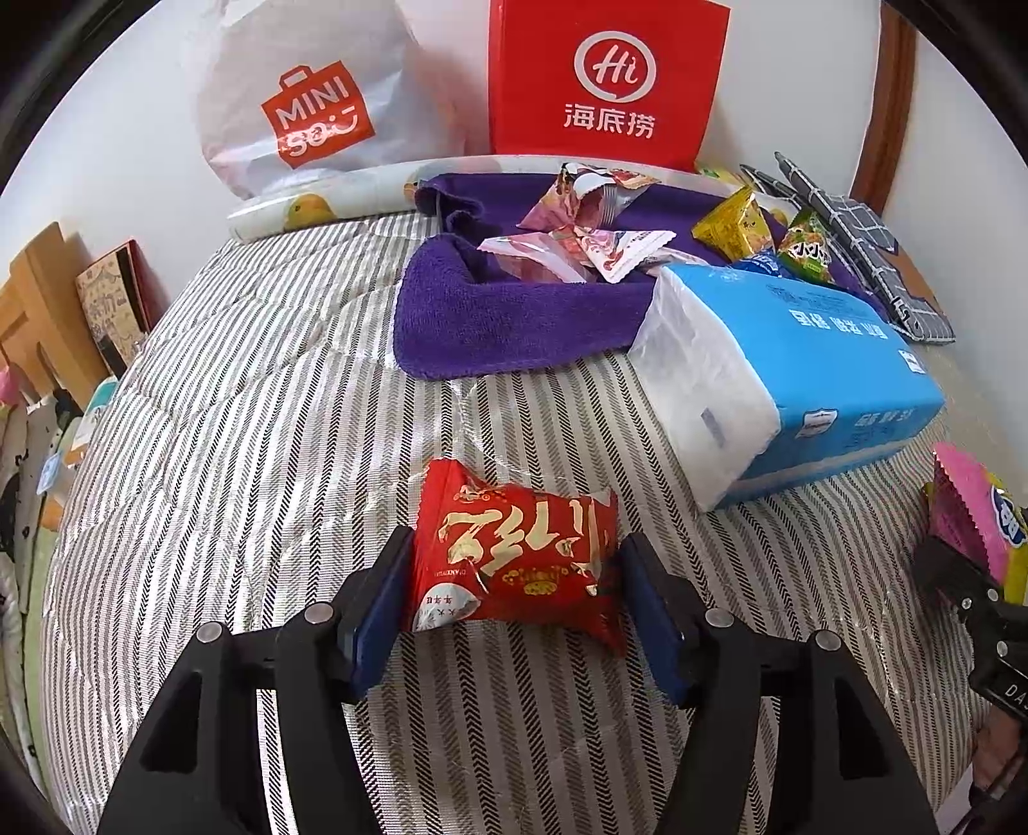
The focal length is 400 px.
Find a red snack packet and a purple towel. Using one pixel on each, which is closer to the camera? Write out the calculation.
Red snack packet: at (508, 552), depth ≈ 9.5 cm
Purple towel: at (466, 317), depth ≈ 15.4 cm
Depths: 9.5 < 15.4
Answer: red snack packet
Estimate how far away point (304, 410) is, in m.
0.154
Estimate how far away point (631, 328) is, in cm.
17.0
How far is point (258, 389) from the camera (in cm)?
16.2
